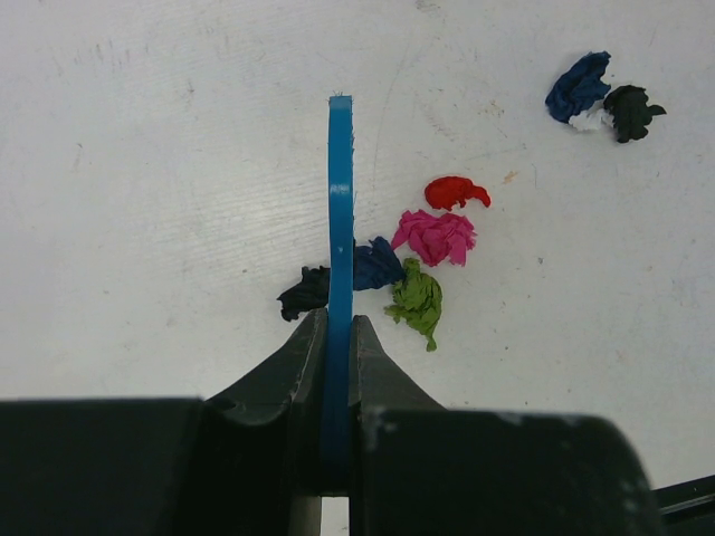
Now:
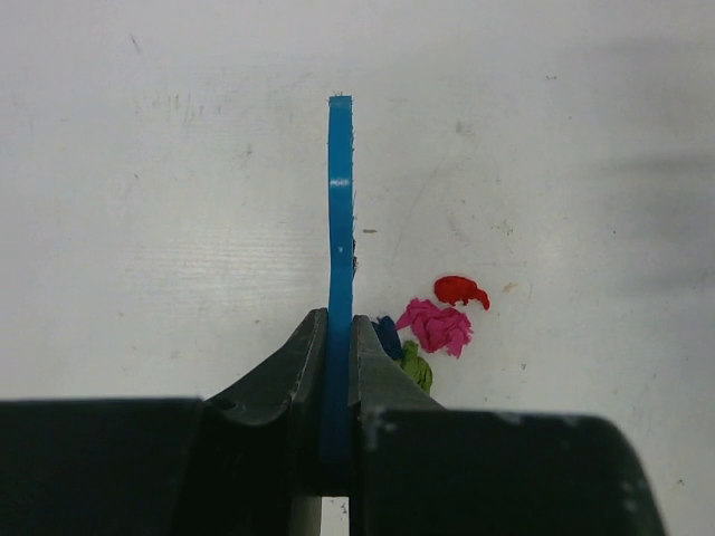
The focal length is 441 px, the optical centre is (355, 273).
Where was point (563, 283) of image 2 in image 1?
[572, 158]
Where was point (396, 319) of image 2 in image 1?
[390, 239]
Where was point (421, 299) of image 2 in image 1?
[413, 211]
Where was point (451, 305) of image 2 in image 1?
[448, 210]
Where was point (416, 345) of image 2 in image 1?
[416, 261]
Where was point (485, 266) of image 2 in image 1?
[479, 159]
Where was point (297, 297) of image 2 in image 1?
[280, 237]
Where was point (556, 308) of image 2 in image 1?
[568, 189]
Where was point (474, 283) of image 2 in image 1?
[468, 180]
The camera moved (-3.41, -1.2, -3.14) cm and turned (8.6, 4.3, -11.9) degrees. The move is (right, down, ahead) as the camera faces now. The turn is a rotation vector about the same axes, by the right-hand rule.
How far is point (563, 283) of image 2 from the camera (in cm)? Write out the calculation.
Match in image 1: (572, 158)
Lens distortion: small
With the camera's turn undone = (572, 158) rotated by (-8.6, -4.3, 11.9) degrees = (540, 270)
Disparity in x = 540 - 563 = -23 px
Pixels from centre = 540 - 355 = 185 px
Depth = (focal length * move right - pixels from centre * move ahead) / disparity = (441 * (-3.41) - 185 * (-3.14)) / (-23) = (-1503.81 - (-580.9)) / (-23) = -922.91 / (-23) = 40.1 cm
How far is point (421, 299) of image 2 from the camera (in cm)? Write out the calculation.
Match in image 1: (413, 211)
Lens distortion: small
With the camera's turn undone = (413, 211) rotated by (-8.6, -4.3, 11.9) degrees = (384, 287)
Disparity in x = 384 - 421 = -37 px
Pixels from centre = 384 - 355 = 29 px
Depth = (focal length * move right - pixels from centre * move ahead) / disparity = (441 * (-3.41) - 29 * (-3.14)) / (-37) = (-1503.81 - (-91.06)) / (-37) = -1412.75 / (-37) = 38.2 cm
